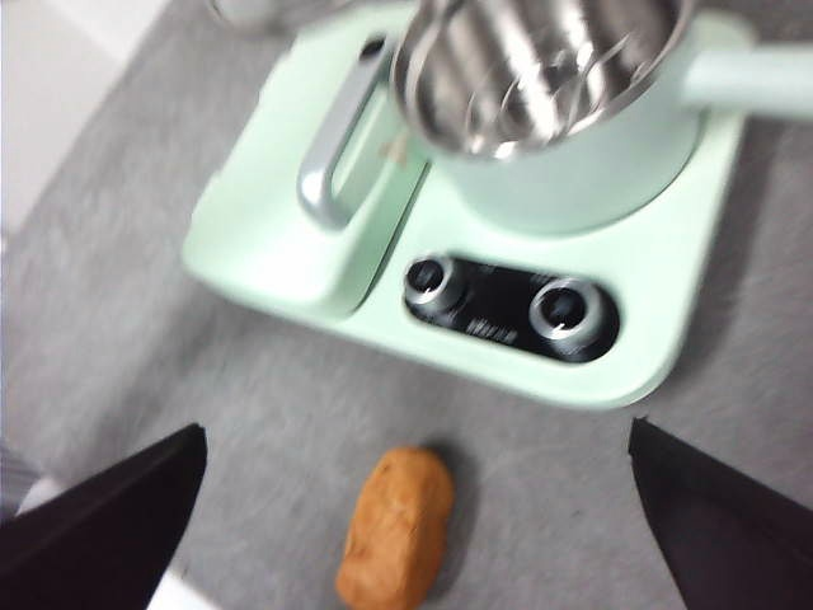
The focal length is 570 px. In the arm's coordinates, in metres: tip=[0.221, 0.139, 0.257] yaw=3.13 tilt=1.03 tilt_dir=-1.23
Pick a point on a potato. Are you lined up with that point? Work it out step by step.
Potato: pixel (396, 536)
Going straight down, the gripper lands at: (638, 574)
Gap right in the image ≈ -0.113 m
Gap up in the image ≈ 0.019 m
Image right, in the arm's axes = (cos(yaw), sin(yaw)) = (cos(3.13), sin(3.13)) = (-1.000, 0.012)
Image up, in the arm's axes = (-sin(yaw), cos(yaw)) = (-0.012, -1.000)
Move = gap right × image right + gap up × image up = -0.113 × (-1.000, 0.012) + 0.019 × (-0.012, -1.000) = (0.113, -0.020) m
New position = tip + move = (0.221, 0.139) + (0.113, -0.020) = (0.334, 0.119) m
Length of the move = √(0.113² + (-0.020)²) = 0.115 m
Lined up (within 0.02 m)? 0.115 ≥ 0.02, so no
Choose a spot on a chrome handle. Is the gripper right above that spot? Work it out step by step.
Chrome handle: pixel (314, 184)
Going straight down, the gripper lands at: (638, 574)
Gap right in the image ≈ -0.121 m
Gap up in the image ≈ 0.204 m
Image right, in the arm's axes = (cos(yaw), sin(yaw)) = (cos(3.13), sin(3.13)) = (-1.000, 0.012)
Image up, in the arm's axes = (-sin(yaw), cos(yaw)) = (-0.012, -1.000)
Move = gap right × image right + gap up × image up = -0.121 × (-1.000, 0.012) + 0.204 × (-0.012, -1.000) = (0.119, -0.205) m
New position = tip + move = (0.221, 0.139) + (0.119, -0.205) = (0.340, -0.066) m
Length of the move = √(0.119² + (-0.205)²) = 0.237 m
Lined up (within 0.02 m)? 0.237 ≥ 0.02, so no
